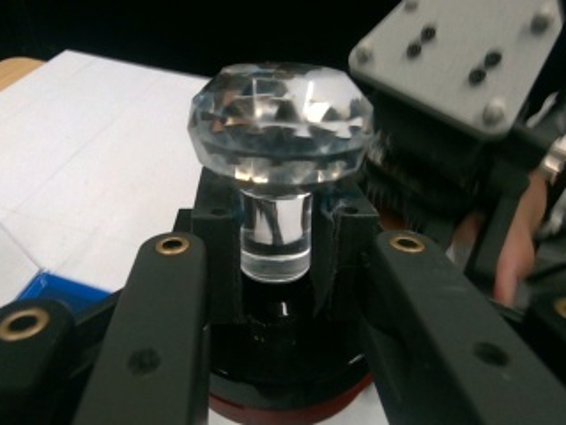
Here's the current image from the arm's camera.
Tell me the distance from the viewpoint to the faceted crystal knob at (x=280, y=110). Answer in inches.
3.2 in
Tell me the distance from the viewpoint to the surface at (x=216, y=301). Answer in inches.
3.4 in
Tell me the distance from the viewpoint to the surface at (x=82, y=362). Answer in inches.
2.5 in
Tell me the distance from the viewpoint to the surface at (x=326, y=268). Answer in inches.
3.7 in
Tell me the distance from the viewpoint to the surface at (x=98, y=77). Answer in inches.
18.3 in
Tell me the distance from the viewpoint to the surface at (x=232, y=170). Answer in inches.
3.4 in
